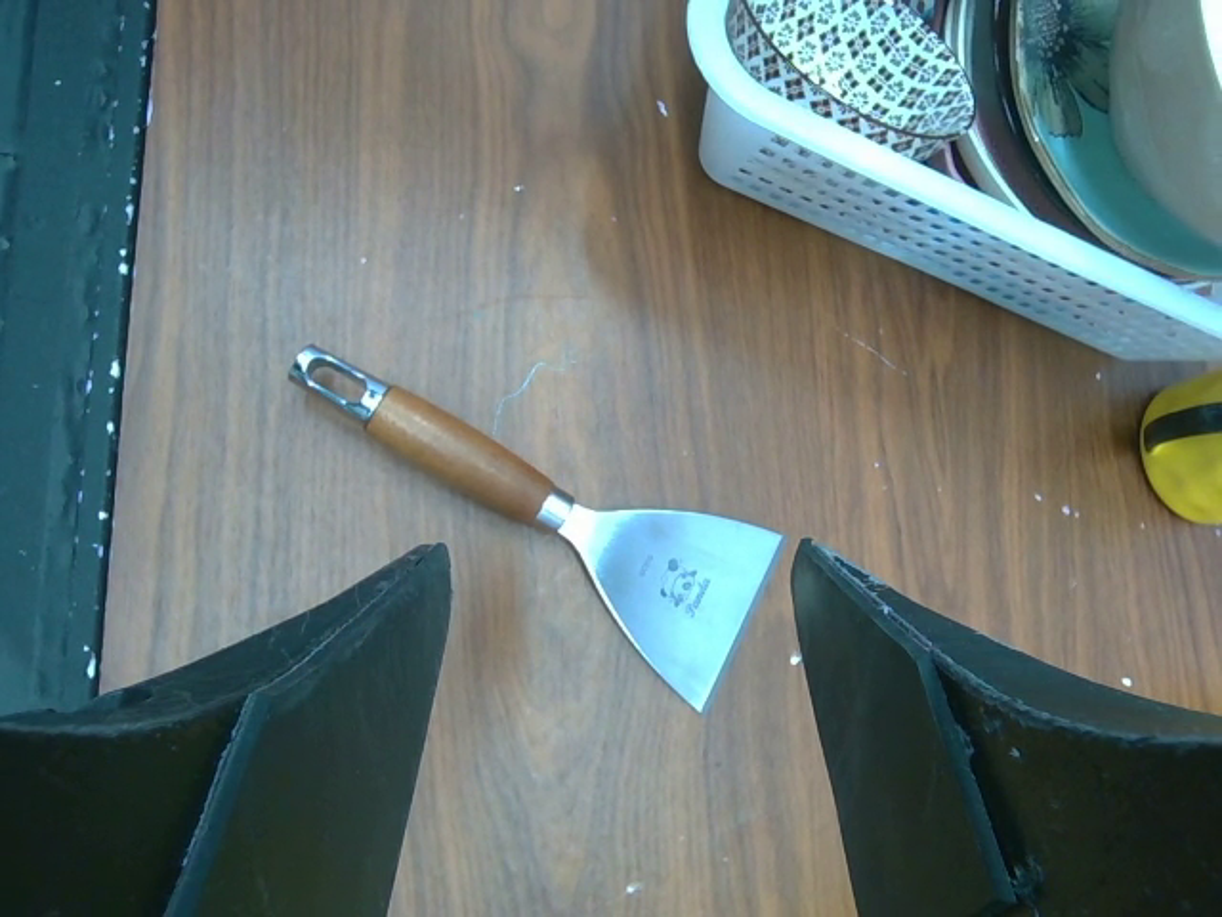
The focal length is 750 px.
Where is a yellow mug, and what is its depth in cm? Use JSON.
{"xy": [1180, 425], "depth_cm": 35.5}
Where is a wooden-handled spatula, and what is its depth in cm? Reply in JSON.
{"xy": [680, 577], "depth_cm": 33.7}
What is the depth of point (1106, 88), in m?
0.32
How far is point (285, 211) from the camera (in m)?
0.32
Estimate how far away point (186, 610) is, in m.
0.29
